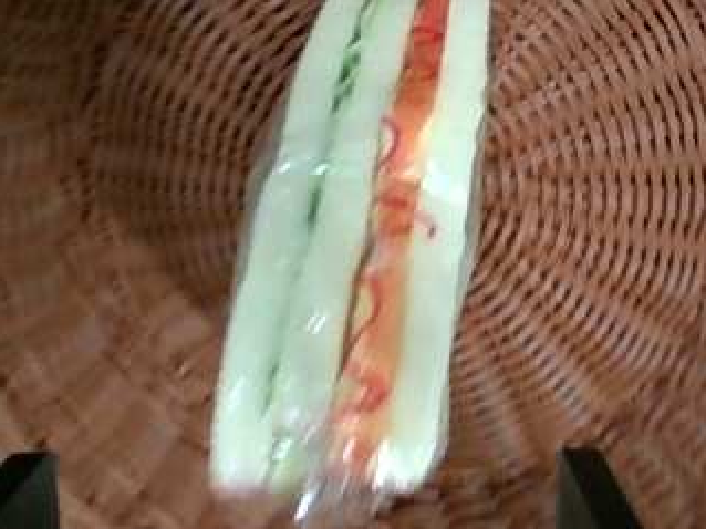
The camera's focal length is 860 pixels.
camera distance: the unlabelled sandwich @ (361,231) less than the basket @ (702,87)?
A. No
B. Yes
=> B
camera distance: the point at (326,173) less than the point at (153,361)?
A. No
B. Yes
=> B
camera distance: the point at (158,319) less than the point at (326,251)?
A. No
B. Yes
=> A
